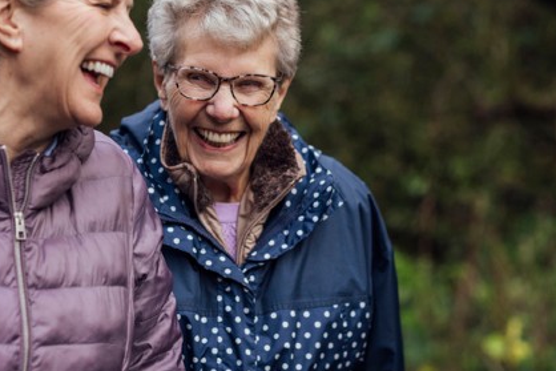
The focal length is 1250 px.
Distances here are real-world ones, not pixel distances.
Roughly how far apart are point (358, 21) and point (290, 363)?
14.9 ft

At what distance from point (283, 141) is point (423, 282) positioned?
2885 millimetres

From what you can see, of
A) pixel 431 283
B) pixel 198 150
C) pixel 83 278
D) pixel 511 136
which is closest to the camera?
pixel 83 278

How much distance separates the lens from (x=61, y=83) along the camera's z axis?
2.38 m

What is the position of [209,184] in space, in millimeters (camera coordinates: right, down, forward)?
(-164, -3, 3000)

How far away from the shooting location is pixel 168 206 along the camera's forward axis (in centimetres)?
290

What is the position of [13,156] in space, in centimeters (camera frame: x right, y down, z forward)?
(-51, -6, 240)

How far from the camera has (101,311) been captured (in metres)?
2.41

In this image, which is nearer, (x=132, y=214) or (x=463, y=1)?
(x=132, y=214)

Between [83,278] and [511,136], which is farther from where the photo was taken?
[511,136]

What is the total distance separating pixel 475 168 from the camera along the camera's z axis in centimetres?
697

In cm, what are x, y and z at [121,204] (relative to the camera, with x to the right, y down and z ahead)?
(-32, 4, 256)

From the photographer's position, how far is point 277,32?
2904mm

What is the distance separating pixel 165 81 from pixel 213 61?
0.16 metres

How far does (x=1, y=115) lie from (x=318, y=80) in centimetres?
480

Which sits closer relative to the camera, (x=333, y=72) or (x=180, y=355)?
(x=180, y=355)

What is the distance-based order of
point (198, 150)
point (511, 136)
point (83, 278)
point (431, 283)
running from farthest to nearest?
point (511, 136)
point (431, 283)
point (198, 150)
point (83, 278)

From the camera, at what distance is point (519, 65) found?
24.5 ft

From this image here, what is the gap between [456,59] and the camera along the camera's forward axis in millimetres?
7240

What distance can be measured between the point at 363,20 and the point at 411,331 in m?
2.45

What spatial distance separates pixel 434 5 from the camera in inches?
286

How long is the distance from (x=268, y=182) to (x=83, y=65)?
0.73 m

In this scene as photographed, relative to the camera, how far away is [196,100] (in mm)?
2841
